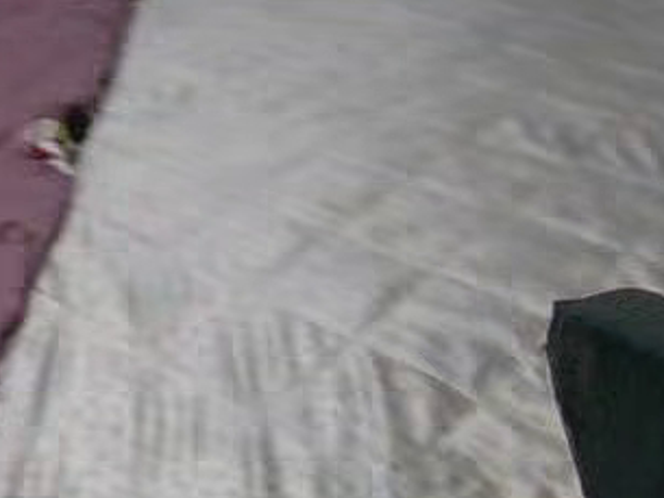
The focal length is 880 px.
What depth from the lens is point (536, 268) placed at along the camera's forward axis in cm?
67.2

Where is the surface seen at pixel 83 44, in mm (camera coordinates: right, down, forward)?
(-285, -235, 992)

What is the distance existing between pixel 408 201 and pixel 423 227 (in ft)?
0.127

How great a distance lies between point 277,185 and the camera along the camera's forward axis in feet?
2.570

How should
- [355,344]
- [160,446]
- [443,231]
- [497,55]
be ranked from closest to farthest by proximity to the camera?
[160,446], [355,344], [443,231], [497,55]

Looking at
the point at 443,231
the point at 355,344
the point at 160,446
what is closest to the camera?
the point at 160,446

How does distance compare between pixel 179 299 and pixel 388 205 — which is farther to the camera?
pixel 388 205

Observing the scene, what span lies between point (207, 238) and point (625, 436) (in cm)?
64.6

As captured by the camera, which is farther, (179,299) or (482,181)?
(482,181)

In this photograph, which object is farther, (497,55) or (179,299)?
(497,55)

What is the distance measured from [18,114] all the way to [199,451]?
0.476 m

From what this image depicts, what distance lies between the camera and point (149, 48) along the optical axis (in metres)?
1.039

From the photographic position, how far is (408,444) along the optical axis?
1.778 ft

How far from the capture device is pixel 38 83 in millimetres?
913

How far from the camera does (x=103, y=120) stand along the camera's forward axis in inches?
35.45

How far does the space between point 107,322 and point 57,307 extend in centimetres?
4.8

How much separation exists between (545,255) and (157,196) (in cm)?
33.0

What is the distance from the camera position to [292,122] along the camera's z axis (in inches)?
34.36

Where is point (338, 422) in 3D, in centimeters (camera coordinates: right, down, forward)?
(0.3, 10.9, 55.6)

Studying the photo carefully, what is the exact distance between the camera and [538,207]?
737mm

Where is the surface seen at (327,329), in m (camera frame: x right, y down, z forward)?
(-0.004, 0.057, 0.628)

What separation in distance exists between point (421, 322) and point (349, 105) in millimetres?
331

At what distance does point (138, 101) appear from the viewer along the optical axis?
93.2 cm
